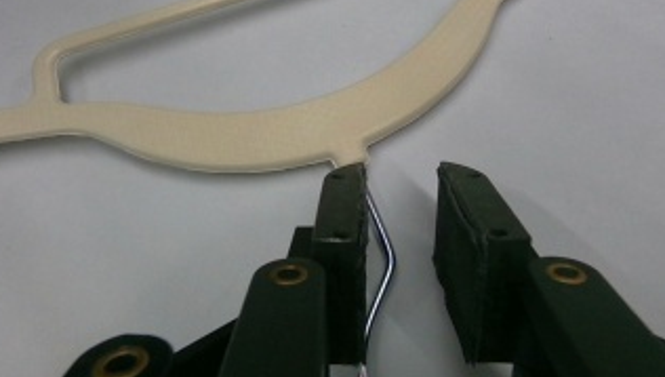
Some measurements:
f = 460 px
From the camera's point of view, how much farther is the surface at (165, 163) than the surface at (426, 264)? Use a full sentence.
Relative to the camera, the surface at (165, 163) is deeper than the surface at (426, 264) by 0.8 inches.

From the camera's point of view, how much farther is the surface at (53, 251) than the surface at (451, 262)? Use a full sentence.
Relative to the camera, the surface at (53, 251) is deeper than the surface at (451, 262) by 1.5 inches.

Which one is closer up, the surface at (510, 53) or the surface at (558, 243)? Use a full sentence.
Of the surface at (510, 53) and the surface at (558, 243), the camera is closer to the surface at (558, 243).

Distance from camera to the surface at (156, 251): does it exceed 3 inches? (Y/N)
Y.

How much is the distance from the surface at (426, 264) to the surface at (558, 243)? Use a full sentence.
The straight-line distance between the surface at (426, 264) and the surface at (558, 243) is 1.3 inches.

